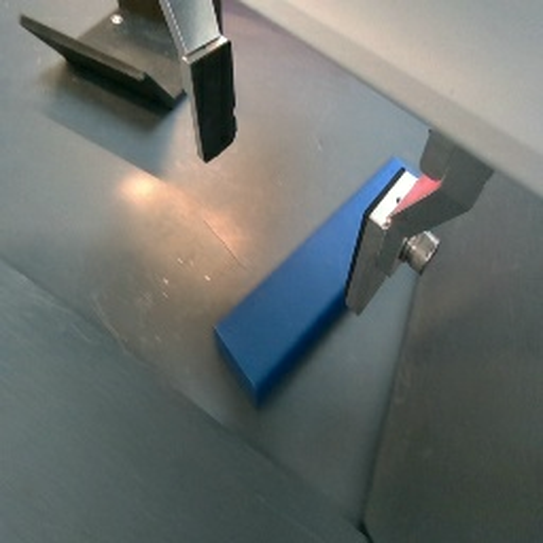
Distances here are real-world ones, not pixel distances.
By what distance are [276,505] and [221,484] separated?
2.2cm

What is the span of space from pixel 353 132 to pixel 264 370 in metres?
0.176

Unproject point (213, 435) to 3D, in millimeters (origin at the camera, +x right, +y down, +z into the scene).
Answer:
(-22, 52, 139)

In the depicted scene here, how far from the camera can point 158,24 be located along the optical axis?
1.030 ft

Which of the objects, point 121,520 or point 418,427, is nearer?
point 121,520

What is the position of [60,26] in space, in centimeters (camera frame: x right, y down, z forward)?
(-20.1, -18.1, 32.2)

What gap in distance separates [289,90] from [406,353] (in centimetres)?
19.7

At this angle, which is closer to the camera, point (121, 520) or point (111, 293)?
point (121, 520)

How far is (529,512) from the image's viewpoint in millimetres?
100

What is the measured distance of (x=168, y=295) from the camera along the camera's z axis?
0.190 meters

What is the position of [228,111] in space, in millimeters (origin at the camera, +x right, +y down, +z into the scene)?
(-19, -61, 169)

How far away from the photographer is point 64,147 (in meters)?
0.244

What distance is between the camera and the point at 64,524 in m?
0.090

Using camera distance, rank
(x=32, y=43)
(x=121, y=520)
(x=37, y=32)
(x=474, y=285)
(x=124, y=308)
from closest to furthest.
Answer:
(x=121, y=520), (x=474, y=285), (x=124, y=308), (x=37, y=32), (x=32, y=43)

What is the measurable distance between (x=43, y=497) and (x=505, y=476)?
0.144 m

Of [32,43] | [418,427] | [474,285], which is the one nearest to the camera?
[418,427]

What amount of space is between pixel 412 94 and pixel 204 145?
116 millimetres

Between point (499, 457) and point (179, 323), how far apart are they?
5.84 inches

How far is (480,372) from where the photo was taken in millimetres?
134

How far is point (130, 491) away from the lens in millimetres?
105

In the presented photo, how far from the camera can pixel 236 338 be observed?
0.157 m

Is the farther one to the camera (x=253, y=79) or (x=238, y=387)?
(x=253, y=79)

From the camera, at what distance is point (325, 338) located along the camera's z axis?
18.2 cm
